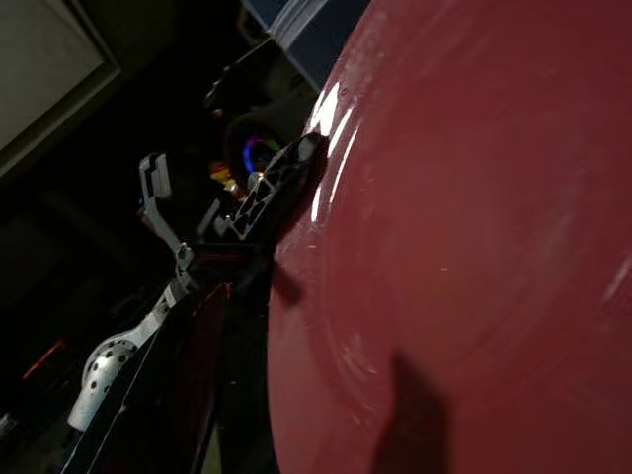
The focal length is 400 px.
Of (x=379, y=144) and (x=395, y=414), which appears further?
(x=379, y=144)

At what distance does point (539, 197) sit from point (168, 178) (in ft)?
0.74

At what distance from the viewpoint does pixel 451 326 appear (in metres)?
0.12

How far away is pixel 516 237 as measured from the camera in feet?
0.37

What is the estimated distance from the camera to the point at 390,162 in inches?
6.94

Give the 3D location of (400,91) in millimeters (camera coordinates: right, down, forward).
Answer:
(39, -64, 182)

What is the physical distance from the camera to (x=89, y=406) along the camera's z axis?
0.925ft

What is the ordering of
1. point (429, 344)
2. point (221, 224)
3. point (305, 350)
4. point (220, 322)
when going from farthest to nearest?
point (221, 224) > point (305, 350) > point (429, 344) > point (220, 322)

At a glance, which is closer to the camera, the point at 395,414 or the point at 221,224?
the point at 395,414

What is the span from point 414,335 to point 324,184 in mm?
105

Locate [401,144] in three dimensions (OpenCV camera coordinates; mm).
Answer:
(38, -38, 175)

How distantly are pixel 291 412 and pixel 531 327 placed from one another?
0.350 ft

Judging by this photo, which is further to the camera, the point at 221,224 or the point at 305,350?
the point at 221,224

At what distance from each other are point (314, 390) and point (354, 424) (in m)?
0.03

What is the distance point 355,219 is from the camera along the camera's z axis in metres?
0.18

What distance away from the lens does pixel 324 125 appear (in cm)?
22.3

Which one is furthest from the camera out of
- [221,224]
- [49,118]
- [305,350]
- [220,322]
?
[49,118]

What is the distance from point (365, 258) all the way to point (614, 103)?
0.317 ft

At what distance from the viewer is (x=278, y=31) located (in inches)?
18.15

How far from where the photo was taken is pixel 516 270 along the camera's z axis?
10.9 cm

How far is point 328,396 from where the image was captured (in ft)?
0.49

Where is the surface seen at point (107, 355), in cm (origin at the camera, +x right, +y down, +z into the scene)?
(-14.5, 8.8, 27.9)

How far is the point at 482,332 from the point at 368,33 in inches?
6.28
